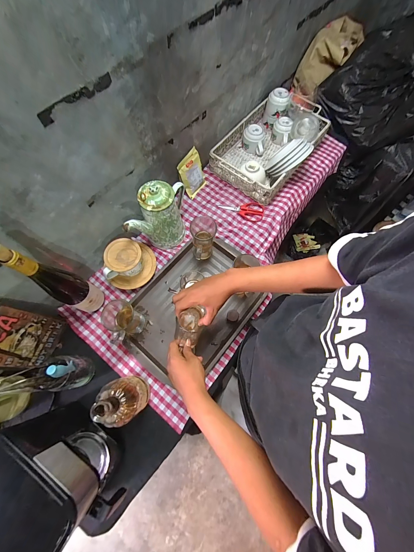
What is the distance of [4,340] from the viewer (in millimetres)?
507

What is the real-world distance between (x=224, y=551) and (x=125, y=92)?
1656mm

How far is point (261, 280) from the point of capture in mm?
451

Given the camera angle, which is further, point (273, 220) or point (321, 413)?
point (273, 220)

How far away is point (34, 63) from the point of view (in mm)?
298

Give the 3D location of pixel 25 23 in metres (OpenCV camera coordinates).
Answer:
(-0.221, -0.310, 0.270)

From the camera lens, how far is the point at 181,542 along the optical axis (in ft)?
3.280

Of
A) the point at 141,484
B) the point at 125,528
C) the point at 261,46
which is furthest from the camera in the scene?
the point at 125,528

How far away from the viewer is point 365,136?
81.8 centimetres

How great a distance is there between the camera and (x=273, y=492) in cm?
30.4

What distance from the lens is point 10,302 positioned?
0.513 metres

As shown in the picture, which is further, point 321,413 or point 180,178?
point 180,178

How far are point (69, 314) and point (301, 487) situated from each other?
2.169 feet

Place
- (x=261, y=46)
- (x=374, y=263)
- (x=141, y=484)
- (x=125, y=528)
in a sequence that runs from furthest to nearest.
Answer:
(x=125, y=528) → (x=261, y=46) → (x=141, y=484) → (x=374, y=263)

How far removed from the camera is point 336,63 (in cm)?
86.5

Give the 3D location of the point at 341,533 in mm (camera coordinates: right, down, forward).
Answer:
(100, 190, 169)

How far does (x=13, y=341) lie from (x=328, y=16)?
1571mm

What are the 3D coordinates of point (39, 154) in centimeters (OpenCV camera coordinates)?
(-28.1, -20.6, 37.5)

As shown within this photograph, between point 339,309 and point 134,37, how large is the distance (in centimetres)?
53.3

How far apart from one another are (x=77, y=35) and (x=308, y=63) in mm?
956

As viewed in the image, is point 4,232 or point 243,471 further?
point 4,232

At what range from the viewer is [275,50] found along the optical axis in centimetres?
71.6

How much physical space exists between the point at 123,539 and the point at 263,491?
1182mm
